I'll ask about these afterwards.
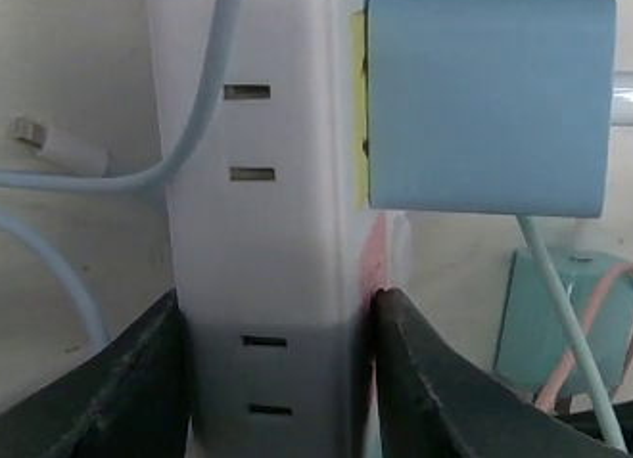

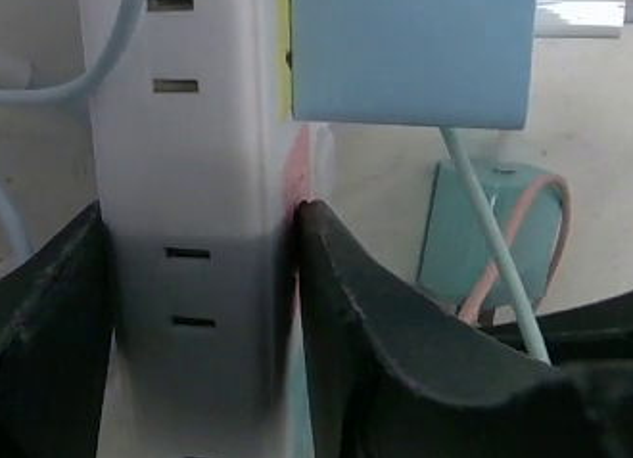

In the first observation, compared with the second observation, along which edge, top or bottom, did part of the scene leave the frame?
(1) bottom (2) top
1
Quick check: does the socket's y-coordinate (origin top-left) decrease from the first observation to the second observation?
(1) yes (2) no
1
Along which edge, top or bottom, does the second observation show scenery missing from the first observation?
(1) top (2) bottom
2
